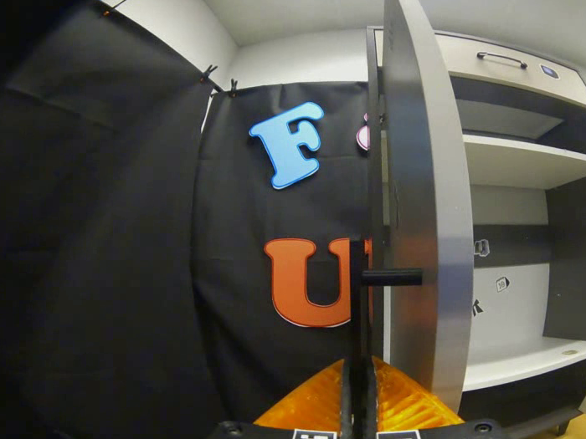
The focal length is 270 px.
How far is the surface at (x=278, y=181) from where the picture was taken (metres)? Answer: About 0.810 metres from the camera.
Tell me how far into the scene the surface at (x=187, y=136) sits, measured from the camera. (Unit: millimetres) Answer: The depth is 739 millimetres.
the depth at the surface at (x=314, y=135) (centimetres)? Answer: I'd say 82.0 centimetres.
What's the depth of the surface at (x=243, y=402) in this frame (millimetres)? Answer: The surface at (x=243, y=402) sits about 651 millimetres away.
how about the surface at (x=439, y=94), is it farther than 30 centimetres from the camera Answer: No
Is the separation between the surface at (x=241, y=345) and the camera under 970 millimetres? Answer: Yes
